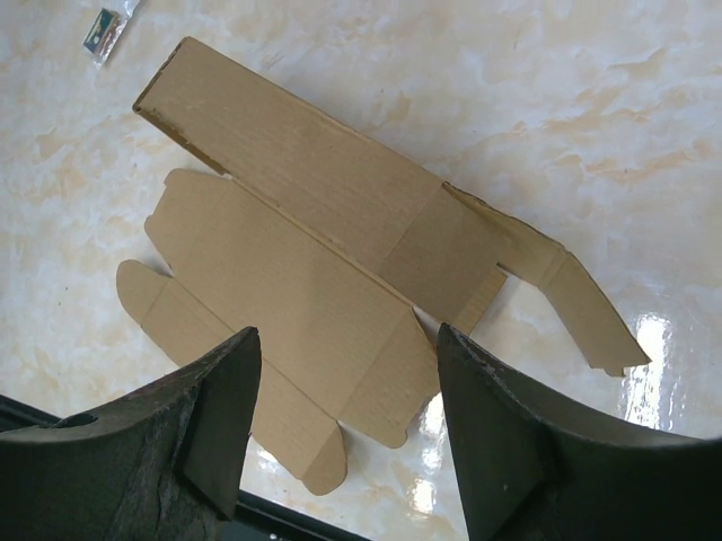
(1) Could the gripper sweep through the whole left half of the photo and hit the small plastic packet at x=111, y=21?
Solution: yes
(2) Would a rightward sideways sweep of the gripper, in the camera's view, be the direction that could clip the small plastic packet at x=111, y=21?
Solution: no
